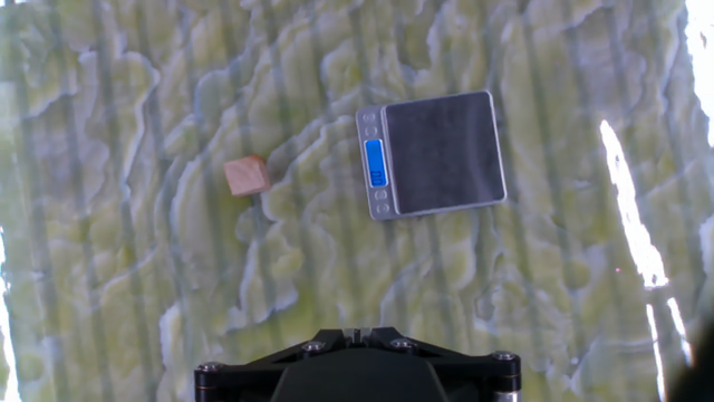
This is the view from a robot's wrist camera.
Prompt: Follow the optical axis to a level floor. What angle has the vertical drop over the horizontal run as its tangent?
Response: 88°

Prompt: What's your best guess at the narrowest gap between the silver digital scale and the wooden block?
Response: 0.09m

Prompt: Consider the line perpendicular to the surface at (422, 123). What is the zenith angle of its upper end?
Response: 2°

